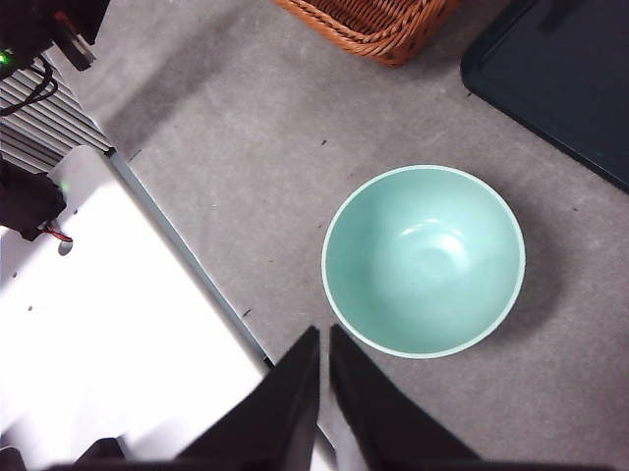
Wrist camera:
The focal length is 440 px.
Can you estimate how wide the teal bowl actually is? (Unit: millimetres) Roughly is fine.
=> 116
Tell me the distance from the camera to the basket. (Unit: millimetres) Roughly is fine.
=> 314
